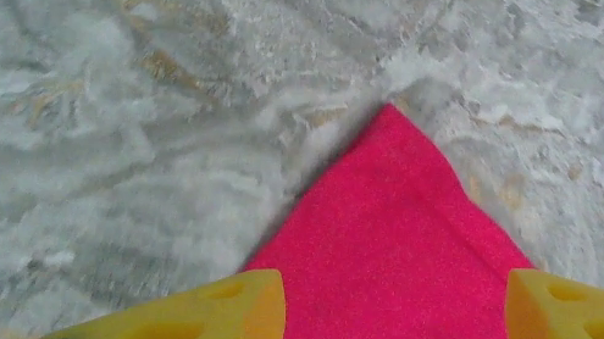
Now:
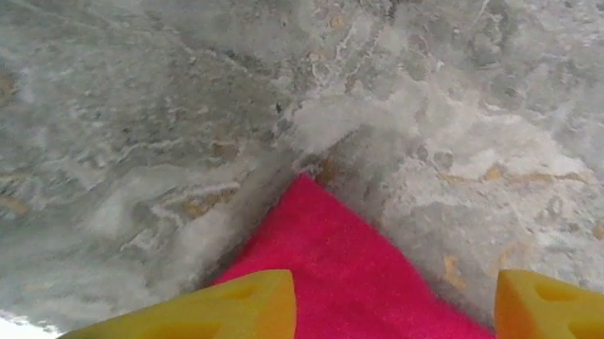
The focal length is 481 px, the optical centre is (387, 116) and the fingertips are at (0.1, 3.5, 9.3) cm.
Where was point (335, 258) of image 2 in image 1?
[407, 159]
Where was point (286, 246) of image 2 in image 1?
[376, 147]
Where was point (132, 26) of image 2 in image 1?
out of view
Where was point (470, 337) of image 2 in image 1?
[488, 226]
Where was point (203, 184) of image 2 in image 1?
[325, 103]
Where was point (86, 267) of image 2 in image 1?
[247, 151]
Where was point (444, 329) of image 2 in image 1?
[473, 218]
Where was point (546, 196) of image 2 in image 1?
[538, 143]
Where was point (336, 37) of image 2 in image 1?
[416, 16]
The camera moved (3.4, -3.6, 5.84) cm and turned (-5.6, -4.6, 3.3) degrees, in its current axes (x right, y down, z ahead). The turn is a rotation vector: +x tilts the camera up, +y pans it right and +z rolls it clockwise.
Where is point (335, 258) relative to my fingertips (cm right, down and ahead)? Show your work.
Same point in image 1: (407, 159)
Lens distortion: small
With the camera's turn undone = (407, 159) rotated by (5.6, 4.6, -3.3) degrees = (447, 110)
Disparity in y = 110 - 258 = -148 px
Pixels from centre = 110 - 116 = -6 px
Depth = (focal length * move down - pixels from centre * move ahead) / disparity = (481 * (-3.6) - (-6) * 5.84) / (-148) = (-1731.6 - (-35.04)) / (-148) = -1696.56 / (-148) = 11.5 cm
Right of the camera = (x - centre x) * depth / focal length = (335 - 387) * 11.5 / 481 = -1.2 cm
Down from the camera = (y - centre y) * depth / focal length = (258 - 116) * 11.5 / 481 = 3.4 cm
From the fingertips = (right, down, depth) - fingertips = (-1.2, 3.4, 11.5) - (0.1, 3.5, 9.3) = (-1.3, -0.1, 2.2) cm
If I closed now, would that point be between the fingertips? no
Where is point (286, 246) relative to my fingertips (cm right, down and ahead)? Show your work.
Same point in image 1: (376, 147)
Lens distortion: small
With the camera's turn undone = (376, 147) rotated by (5.6, 4.6, -3.3) degrees = (415, 99)
Disparity in y = 99 - 246 = -147 px
Pixels from centre = 99 - 116 = -17 px
Depth = (focal length * move down - pixels from centre * move ahead) / disparity = (481 * (-3.6) - (-17) * 5.84) / (-147) = (-1731.6 - (-99.28)) / (-147) = -1632.32 / (-147) = 11.1 cm
Right of the camera = (x - centre x) * depth / focal length = (286 - 387) * 11.1 / 481 = -2.3 cm
Down from the camera = (y - centre y) * depth / focal length = (246 - 116) * 11.1 / 481 = 3.0 cm
From the fingertips = (right, down, depth) - fingertips = (-2.3, 3.0, 11.1) - (0.1, 3.5, 9.3) = (-2.4, -0.5, 1.8) cm
If I closed now, would that point be between the fingertips? no
